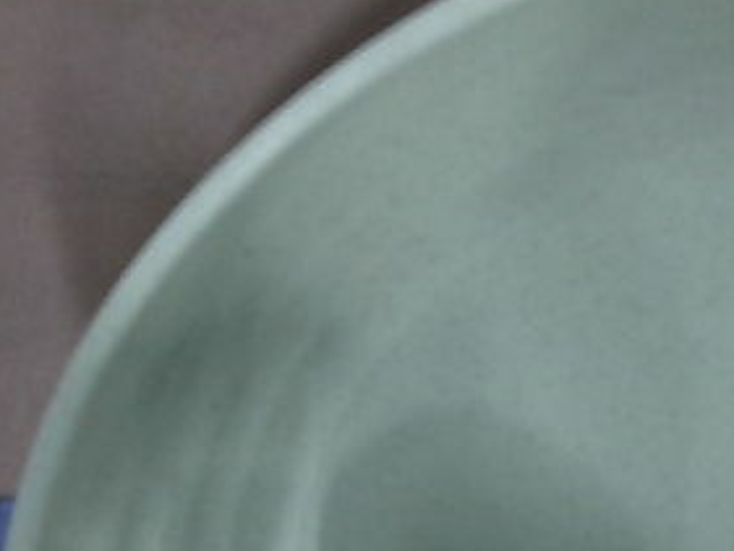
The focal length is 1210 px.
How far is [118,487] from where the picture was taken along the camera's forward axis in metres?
0.14

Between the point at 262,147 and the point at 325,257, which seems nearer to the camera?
the point at 262,147

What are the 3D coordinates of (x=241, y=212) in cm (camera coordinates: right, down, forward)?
(-1.2, -0.6, 11.7)

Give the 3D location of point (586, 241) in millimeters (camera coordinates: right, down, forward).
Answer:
(25, -4, 137)

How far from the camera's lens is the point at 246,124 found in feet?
0.46

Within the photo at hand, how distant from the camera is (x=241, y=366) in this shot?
0.14m

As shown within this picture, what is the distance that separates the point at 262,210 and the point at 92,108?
32 millimetres

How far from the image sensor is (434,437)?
14.9 centimetres

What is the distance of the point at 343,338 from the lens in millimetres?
143

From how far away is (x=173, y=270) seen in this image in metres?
0.12

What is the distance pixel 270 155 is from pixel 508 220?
3.5cm

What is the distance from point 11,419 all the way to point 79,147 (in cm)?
3.9

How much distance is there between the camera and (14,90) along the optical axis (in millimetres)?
140

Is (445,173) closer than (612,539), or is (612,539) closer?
(445,173)

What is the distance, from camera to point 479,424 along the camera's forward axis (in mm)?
148

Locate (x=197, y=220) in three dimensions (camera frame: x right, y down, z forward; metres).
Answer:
(-0.016, -0.005, 0.114)

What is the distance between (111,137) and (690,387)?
0.245 ft

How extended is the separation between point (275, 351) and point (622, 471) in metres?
0.05

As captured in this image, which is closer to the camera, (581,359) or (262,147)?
(262,147)

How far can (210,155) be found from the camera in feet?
0.46

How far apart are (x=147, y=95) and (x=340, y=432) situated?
0.05 metres
